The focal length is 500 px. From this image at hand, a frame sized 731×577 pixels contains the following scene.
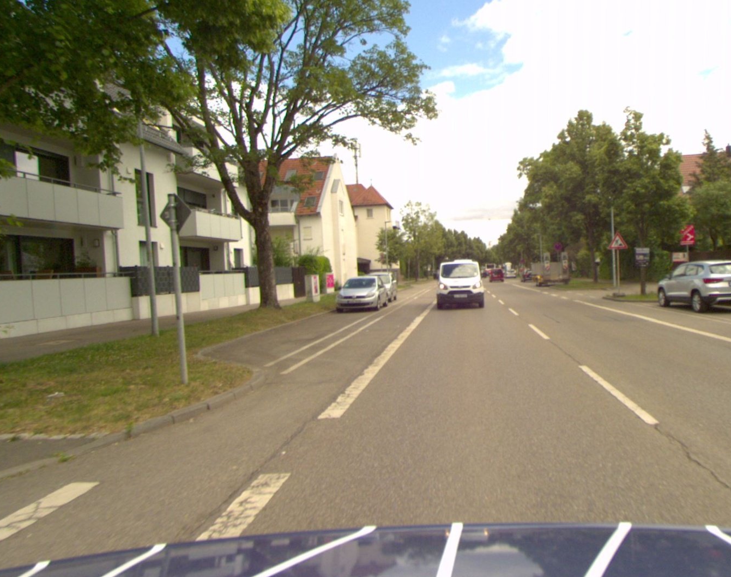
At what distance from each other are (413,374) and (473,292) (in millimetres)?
13214

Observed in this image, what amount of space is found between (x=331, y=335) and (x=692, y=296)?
1106 centimetres

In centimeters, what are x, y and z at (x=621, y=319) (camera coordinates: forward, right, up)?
(1393, 782, -94)

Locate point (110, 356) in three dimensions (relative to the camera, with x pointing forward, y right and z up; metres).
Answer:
(11.41, -5.03, -1.36)

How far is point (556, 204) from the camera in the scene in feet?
106

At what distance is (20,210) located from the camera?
15.4m

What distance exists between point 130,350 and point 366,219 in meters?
57.8

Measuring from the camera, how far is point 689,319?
513 inches

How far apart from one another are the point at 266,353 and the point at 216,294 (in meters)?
14.1

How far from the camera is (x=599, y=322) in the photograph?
1323cm

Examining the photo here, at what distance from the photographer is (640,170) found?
18.4m

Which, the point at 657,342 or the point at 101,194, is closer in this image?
the point at 657,342

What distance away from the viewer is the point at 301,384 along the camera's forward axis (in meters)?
8.04

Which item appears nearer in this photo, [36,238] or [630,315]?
[630,315]

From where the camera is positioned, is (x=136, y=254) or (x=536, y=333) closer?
(x=536, y=333)

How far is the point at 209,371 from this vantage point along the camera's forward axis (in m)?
8.98

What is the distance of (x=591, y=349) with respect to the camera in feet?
30.5

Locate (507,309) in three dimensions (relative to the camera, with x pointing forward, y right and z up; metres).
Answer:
(19.21, 5.82, -0.86)

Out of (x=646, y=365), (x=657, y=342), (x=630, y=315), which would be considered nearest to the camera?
(x=646, y=365)

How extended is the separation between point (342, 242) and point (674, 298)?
3288cm

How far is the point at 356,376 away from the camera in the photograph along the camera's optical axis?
8.38 m

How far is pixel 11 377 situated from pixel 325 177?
3762 cm

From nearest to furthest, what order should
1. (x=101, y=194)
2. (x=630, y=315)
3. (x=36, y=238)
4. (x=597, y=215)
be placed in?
1. (x=630, y=315)
2. (x=36, y=238)
3. (x=101, y=194)
4. (x=597, y=215)
